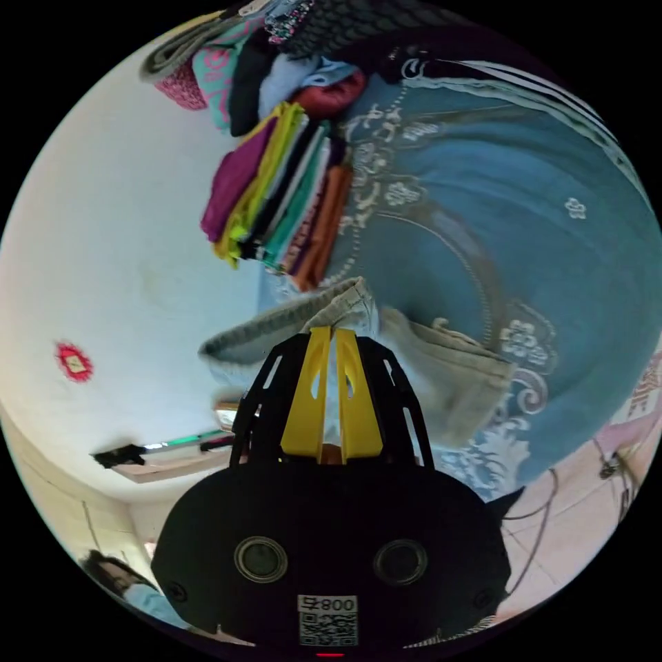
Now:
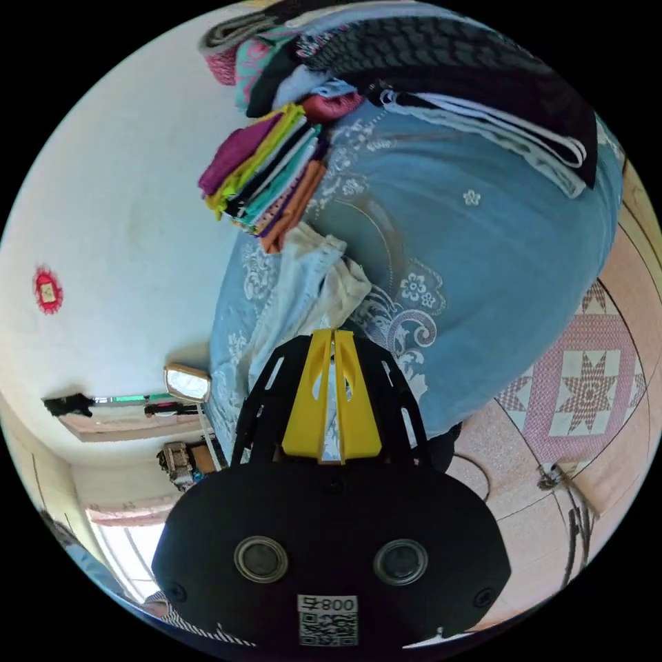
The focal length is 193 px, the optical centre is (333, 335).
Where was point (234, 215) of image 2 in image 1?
[252, 258]
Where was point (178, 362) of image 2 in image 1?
[225, 401]
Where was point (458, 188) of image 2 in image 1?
[556, 193]
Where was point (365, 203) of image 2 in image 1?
[427, 215]
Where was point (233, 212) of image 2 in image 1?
[251, 255]
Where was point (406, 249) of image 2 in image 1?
[505, 285]
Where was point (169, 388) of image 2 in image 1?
[221, 425]
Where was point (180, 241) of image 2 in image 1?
[200, 286]
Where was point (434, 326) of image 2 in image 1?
[544, 388]
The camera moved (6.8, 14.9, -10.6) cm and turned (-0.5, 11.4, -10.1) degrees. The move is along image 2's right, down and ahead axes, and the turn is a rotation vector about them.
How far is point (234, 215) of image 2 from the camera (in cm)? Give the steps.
In image 1: (252, 258)
Lens distortion: too large to triangulate
Depth by eye ≈ 53.5 cm
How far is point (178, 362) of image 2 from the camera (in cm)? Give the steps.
In image 1: (225, 401)
Lens distortion: too large to triangulate
Depth by eye ≈ 151.6 cm
